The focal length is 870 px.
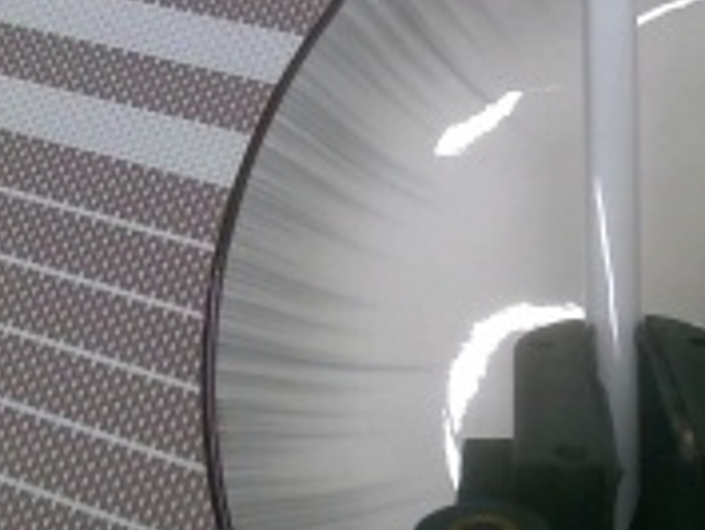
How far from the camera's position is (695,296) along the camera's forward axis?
0.434ft

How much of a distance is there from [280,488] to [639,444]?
0.181 feet

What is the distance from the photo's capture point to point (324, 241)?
0.14 meters

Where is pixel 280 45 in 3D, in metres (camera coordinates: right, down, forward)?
(-0.013, -0.043, 0.181)

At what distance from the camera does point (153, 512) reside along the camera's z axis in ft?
0.52

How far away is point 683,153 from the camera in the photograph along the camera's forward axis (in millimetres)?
141

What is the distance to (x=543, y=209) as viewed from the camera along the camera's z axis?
5.64 inches

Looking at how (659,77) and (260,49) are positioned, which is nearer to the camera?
(659,77)

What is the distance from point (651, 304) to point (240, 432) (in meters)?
0.07

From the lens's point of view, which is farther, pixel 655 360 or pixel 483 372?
pixel 483 372

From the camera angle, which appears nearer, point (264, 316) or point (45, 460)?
point (264, 316)

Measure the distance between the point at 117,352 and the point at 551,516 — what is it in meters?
0.12

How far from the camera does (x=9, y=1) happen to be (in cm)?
20.5

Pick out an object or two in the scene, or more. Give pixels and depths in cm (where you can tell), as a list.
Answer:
- plate (368, 229): 14.3 cm
- white chopstick (607, 149)

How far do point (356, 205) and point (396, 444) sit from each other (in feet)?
0.13

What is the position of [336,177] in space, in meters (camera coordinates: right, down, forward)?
(-0.002, -0.014, 0.141)

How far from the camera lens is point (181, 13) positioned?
0.19 metres

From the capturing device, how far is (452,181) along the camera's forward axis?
0.15 meters
